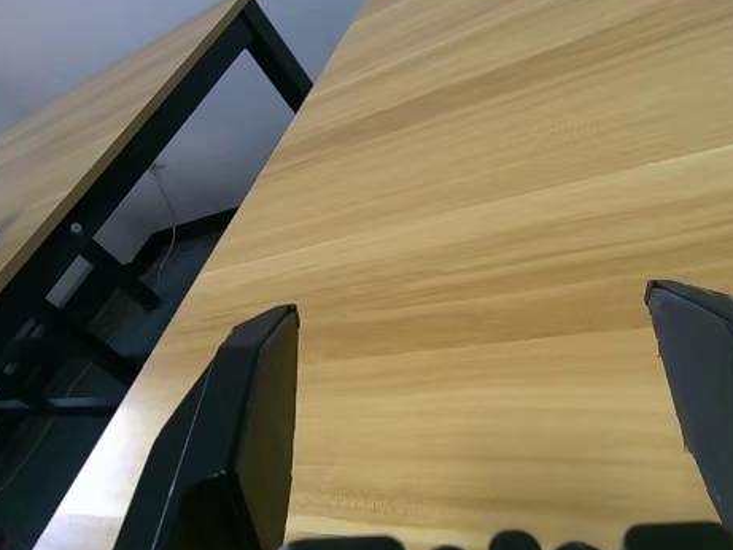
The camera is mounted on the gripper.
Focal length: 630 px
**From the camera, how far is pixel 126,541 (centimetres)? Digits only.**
7.1

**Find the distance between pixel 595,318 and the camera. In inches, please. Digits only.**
7.1

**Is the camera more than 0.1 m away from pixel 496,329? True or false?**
true

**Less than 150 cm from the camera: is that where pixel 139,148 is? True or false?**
true

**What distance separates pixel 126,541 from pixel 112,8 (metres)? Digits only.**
1.590

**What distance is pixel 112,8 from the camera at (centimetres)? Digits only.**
143.3

